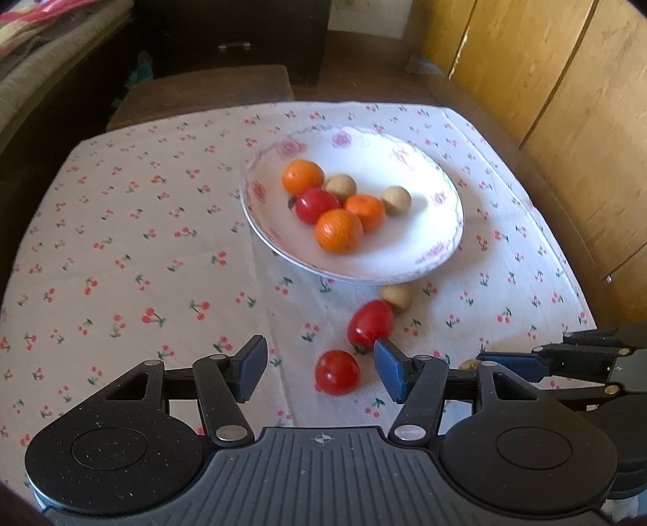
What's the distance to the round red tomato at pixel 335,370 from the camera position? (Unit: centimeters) 17.3 centimeters.
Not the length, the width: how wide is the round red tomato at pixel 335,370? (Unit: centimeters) 2.8 centimeters.
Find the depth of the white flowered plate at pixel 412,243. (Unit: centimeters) 24.7 centimeters.
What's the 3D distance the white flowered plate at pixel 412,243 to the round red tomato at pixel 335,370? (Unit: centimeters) 12.9 centimeters.
